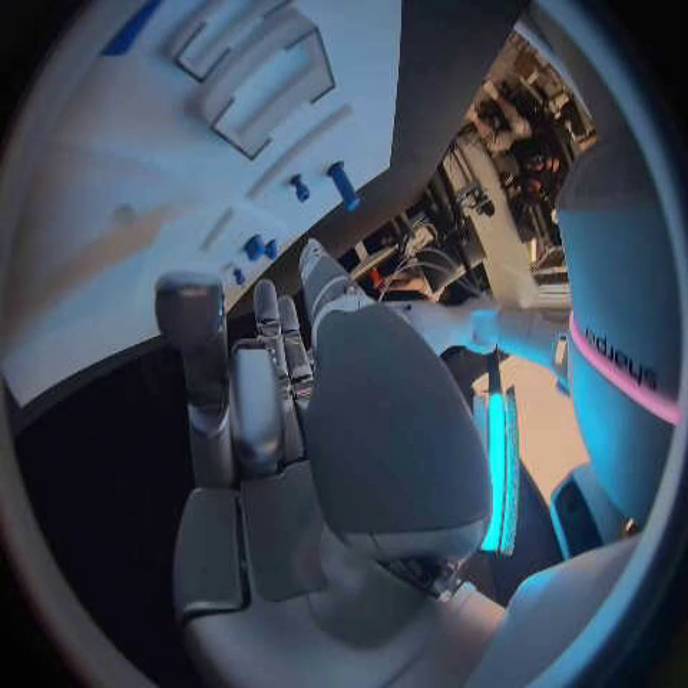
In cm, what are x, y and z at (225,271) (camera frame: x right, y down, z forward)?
(-15.6, -7.9, 23.1)

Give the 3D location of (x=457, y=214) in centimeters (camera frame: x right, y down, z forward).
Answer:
(40.8, -35.6, 53.4)

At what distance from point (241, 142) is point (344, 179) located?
0.12m

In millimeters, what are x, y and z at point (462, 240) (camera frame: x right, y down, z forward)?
(420, -283, 546)

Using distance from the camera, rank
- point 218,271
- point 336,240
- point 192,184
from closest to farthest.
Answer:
point 192,184 → point 218,271 → point 336,240

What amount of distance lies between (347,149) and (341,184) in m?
0.03

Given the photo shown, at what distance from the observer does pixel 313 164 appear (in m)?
0.16

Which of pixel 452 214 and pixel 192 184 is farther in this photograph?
pixel 452 214

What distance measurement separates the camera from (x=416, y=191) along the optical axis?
0.46m

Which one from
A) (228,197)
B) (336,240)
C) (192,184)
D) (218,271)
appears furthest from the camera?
(336,240)

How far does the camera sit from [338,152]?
163 millimetres

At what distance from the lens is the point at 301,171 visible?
157 millimetres

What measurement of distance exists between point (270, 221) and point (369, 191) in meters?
0.20

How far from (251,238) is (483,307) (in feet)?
1.65

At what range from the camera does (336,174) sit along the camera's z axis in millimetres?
174

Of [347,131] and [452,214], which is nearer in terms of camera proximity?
[347,131]

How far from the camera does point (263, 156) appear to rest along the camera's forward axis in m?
0.12

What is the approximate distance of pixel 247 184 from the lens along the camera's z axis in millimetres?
133

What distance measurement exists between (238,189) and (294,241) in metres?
0.18

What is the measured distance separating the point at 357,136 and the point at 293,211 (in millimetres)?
107

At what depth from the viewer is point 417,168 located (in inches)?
12.49

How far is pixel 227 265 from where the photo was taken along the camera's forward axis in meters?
0.22
